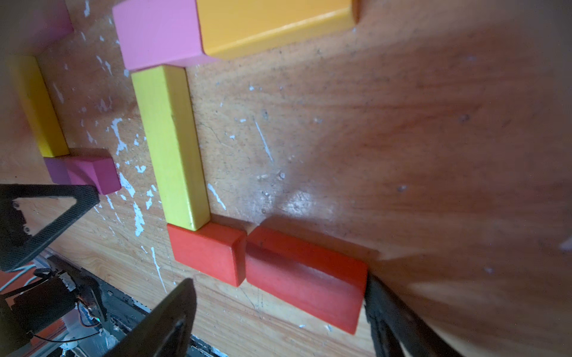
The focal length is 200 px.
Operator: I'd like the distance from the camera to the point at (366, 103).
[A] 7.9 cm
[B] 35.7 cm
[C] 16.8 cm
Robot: [A] 7.9 cm
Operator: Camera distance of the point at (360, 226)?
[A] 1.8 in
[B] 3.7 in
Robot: [B] 3.7 in
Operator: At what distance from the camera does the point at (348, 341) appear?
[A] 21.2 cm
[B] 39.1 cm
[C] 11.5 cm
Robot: [C] 11.5 cm
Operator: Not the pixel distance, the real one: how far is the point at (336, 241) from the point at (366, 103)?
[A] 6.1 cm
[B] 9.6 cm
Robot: [A] 6.1 cm
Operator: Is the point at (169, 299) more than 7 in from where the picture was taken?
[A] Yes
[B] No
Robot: [B] No
